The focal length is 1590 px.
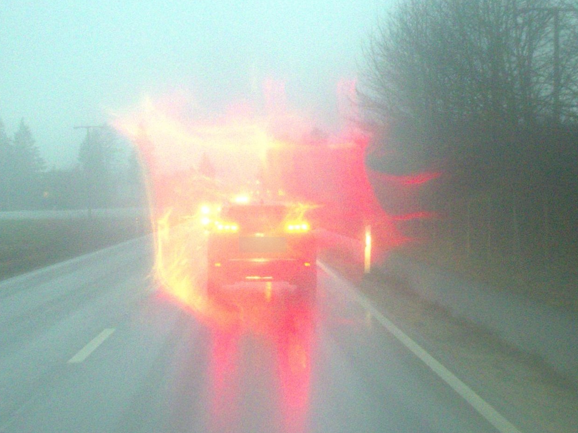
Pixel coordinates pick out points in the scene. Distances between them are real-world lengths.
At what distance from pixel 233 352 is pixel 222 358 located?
188 mm

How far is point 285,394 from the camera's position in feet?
79.9

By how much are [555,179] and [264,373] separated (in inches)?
816

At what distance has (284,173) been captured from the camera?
24.6m

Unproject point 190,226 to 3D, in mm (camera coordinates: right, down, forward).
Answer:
(-1508, 146, 24315)

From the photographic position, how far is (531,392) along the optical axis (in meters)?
13.8

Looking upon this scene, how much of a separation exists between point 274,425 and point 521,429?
13799 mm

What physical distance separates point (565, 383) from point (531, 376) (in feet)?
2.60

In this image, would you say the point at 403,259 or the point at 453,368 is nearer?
the point at 453,368

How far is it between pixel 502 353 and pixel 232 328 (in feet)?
23.9

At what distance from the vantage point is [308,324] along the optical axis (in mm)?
24322

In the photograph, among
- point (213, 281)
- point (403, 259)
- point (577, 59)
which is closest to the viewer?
point (213, 281)

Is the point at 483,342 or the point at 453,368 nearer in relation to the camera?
the point at 453,368

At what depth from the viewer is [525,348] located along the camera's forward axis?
17.7m

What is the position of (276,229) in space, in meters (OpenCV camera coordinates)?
(-0.20, 0.19, 24.37)

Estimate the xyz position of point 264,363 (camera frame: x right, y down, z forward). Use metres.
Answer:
(-0.38, 2.23, 24.35)

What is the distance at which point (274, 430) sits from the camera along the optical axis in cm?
2419

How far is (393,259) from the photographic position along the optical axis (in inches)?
1368

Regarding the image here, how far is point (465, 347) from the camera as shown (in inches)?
678

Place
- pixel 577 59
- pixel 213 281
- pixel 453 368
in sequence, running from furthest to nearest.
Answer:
pixel 577 59 > pixel 213 281 > pixel 453 368

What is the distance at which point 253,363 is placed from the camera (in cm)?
2439

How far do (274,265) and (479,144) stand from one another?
3237 centimetres

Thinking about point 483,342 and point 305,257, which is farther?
point 305,257
